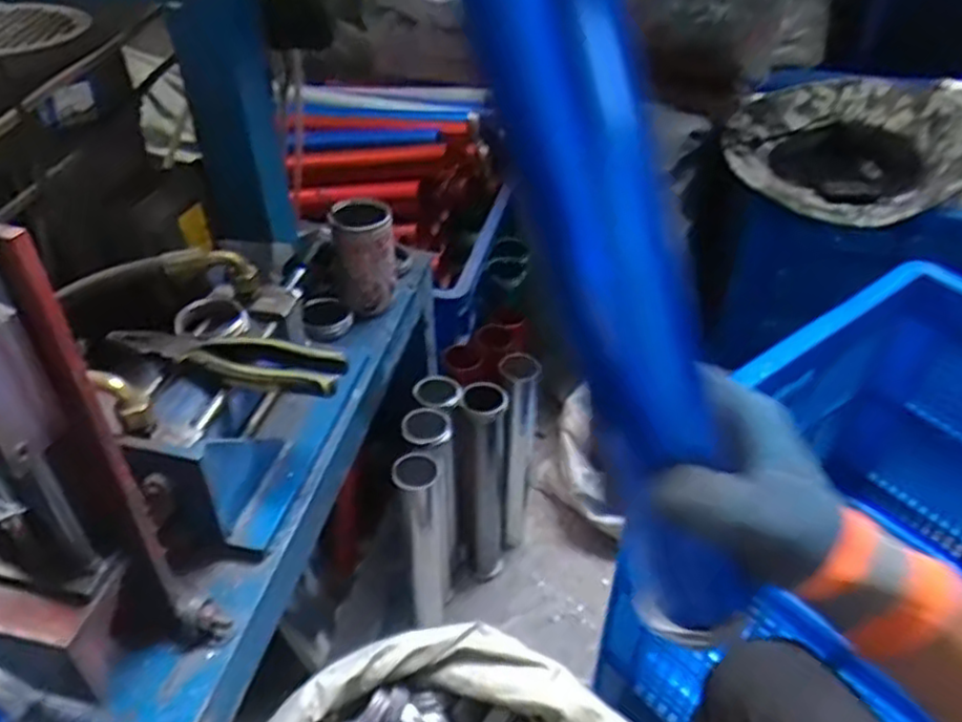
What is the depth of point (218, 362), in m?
0.589
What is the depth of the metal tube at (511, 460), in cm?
101.9
